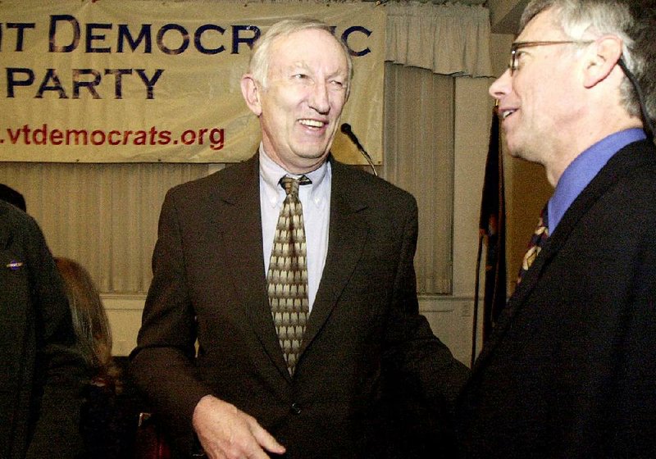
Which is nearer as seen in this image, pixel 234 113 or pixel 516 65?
pixel 516 65

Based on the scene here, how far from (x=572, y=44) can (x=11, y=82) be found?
470 centimetres

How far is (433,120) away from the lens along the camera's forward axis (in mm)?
4988

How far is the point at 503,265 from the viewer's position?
372 cm

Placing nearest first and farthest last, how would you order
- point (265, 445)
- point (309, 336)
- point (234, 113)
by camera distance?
point (265, 445)
point (309, 336)
point (234, 113)

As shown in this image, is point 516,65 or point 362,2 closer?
point 516,65

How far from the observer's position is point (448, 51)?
15.8ft

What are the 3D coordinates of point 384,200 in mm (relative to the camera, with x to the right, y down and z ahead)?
(147, -75, 1467)

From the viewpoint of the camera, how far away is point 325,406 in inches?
50.2

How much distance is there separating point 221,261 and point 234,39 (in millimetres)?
3558

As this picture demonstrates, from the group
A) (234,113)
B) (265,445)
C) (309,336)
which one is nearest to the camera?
(265,445)

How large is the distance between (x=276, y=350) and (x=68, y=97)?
407 centimetres

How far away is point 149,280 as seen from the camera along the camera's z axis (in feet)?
16.2

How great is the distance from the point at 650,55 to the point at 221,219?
0.95 meters

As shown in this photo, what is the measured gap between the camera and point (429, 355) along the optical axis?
140cm

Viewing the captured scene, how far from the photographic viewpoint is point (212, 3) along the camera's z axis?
450cm

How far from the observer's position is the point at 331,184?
4.85ft

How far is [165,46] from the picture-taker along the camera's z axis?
4516 mm

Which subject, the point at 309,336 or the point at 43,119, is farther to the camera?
the point at 43,119

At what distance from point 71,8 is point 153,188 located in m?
1.55

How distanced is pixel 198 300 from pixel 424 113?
13.2ft

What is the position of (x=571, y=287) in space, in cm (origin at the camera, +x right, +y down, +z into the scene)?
(35, 8, 82)

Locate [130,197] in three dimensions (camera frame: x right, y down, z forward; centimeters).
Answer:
(-171, -28, 495)
